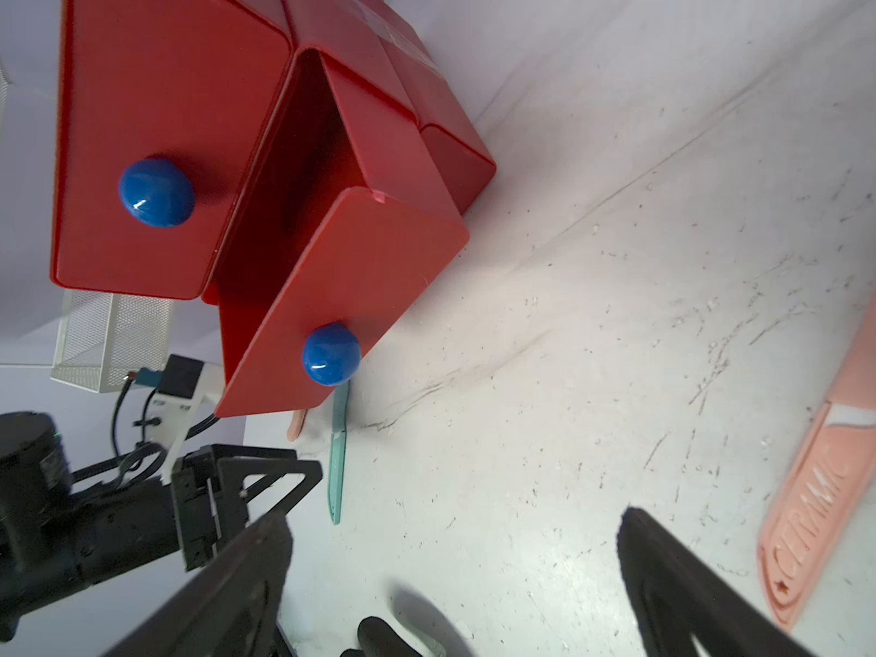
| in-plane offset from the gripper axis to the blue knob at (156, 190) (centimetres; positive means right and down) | (-14.1, -6.1) |
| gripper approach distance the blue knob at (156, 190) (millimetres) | 121 |
